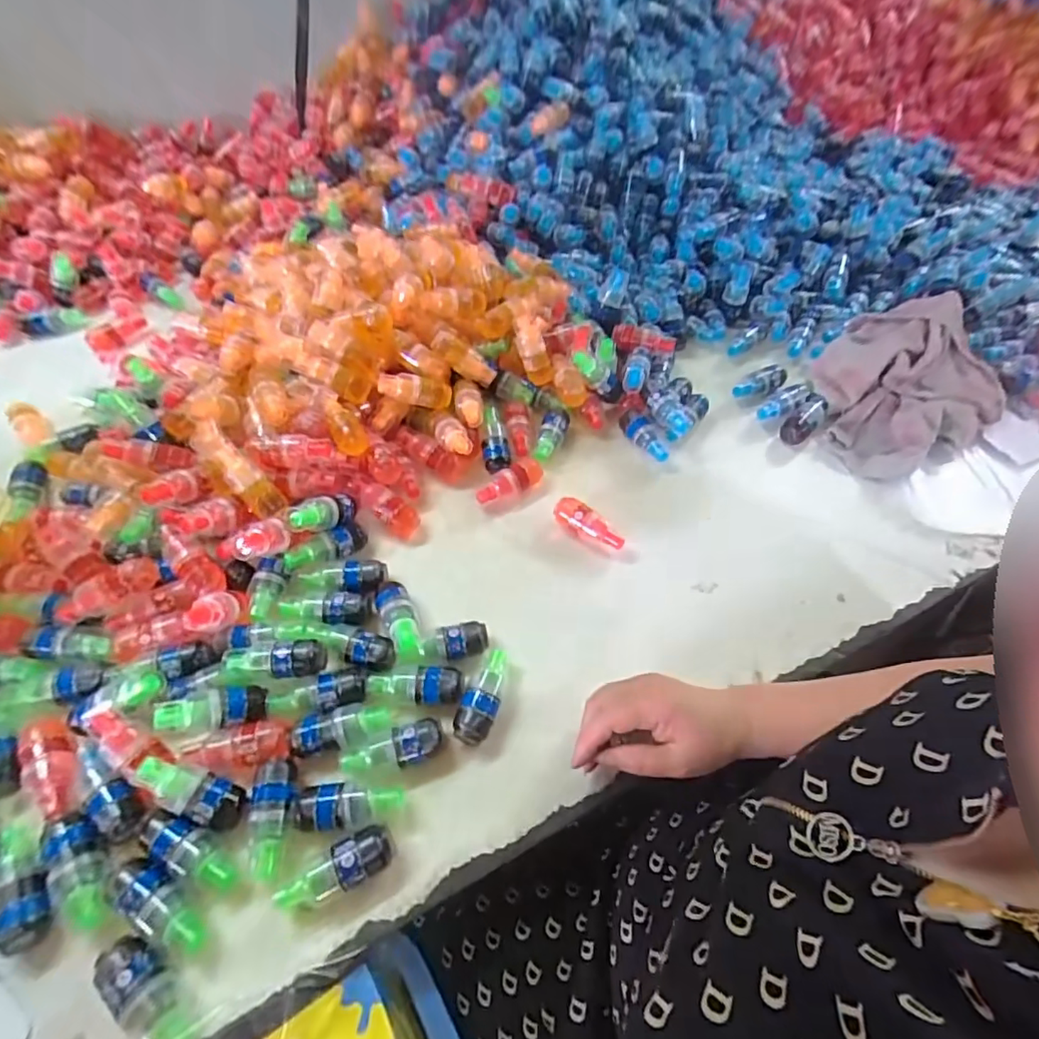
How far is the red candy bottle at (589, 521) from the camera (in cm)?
54.4
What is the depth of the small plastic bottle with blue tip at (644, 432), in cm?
62.4
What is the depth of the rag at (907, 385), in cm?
64.5
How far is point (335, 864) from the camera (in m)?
0.357
